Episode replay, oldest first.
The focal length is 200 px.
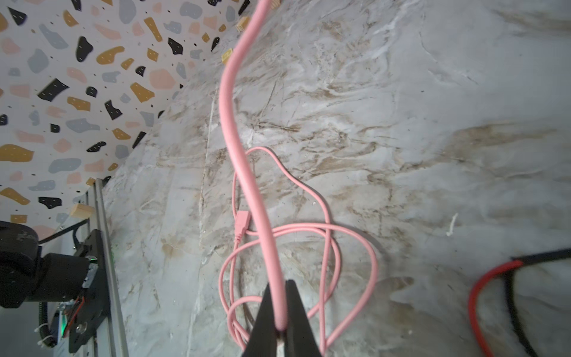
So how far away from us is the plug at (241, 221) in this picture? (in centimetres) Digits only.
23.8
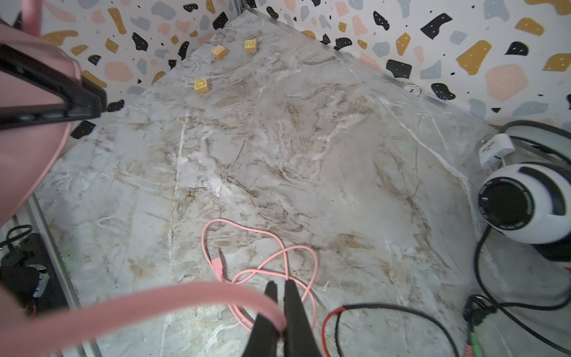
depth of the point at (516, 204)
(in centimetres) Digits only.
25.4
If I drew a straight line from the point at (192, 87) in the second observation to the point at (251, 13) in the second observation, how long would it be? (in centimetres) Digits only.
29.6
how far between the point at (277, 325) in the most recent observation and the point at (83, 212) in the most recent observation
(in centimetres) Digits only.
53.3
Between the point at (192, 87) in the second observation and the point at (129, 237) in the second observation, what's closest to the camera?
point at (129, 237) in the second observation
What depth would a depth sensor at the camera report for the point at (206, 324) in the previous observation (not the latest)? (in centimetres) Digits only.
20.8
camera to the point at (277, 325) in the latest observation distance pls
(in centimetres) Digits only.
6.8
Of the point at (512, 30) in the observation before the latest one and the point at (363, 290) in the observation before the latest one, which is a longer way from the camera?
point at (512, 30) in the observation before the latest one
